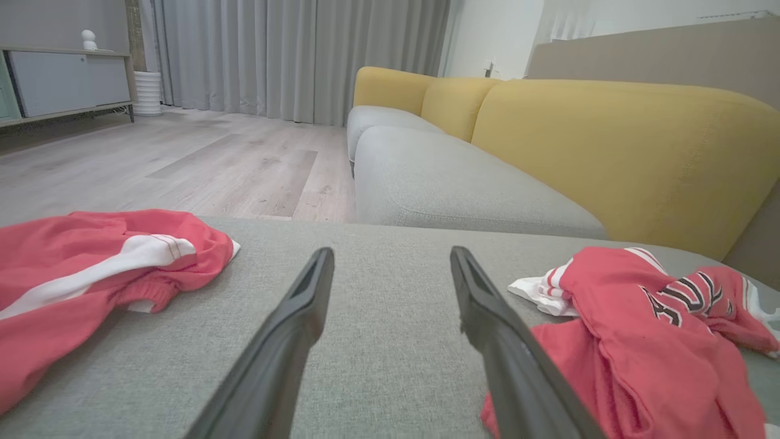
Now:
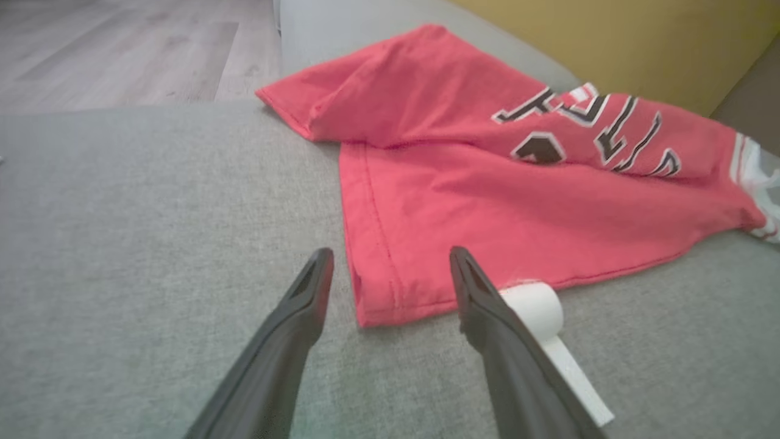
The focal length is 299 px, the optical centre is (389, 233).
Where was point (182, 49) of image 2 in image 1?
[274, 168]
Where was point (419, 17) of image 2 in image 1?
[469, 169]
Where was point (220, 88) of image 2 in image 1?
[300, 200]
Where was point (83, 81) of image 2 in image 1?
[198, 184]
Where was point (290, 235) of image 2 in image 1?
[418, 312]
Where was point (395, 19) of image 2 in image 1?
[451, 170]
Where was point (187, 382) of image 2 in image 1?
[383, 375]
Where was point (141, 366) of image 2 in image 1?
[359, 365]
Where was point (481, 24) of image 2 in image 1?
[516, 174]
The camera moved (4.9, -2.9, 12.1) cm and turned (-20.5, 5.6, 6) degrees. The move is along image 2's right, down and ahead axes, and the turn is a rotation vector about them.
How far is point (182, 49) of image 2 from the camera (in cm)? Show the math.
Match in image 1: (274, 168)
Lens distortion: too large to triangulate
Depth by eye ≈ 133.7 cm
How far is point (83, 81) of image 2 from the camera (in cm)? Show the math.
Match in image 1: (198, 184)
Lens distortion: too large to triangulate
Depth by eye ≈ 102.9 cm
